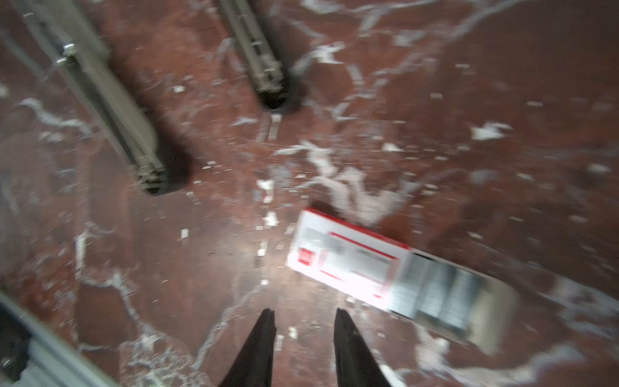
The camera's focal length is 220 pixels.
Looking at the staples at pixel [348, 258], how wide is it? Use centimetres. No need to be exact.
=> I'd estimate 4 centimetres.
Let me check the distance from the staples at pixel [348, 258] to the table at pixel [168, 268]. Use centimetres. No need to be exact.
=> Approximately 16 centimetres.
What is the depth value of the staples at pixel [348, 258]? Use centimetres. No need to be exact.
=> Estimated at 14 centimetres.
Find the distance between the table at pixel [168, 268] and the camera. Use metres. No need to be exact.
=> Roughly 0.20 metres from the viewpoint.
